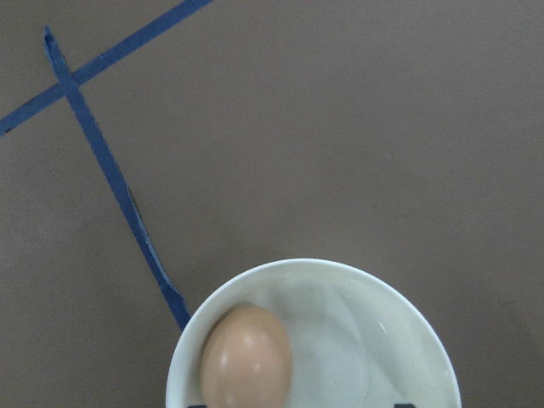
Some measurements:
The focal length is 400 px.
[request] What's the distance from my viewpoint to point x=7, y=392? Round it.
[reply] 0.24m
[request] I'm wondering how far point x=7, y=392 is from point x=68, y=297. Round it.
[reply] 0.07m
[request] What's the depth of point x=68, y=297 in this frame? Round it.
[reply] 0.24m
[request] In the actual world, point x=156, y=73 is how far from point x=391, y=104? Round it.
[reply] 0.14m
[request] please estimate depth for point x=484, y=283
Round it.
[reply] 0.20m
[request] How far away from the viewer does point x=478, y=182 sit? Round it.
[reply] 0.21m
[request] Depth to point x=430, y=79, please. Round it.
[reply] 0.22m
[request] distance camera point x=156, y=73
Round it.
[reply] 0.24m
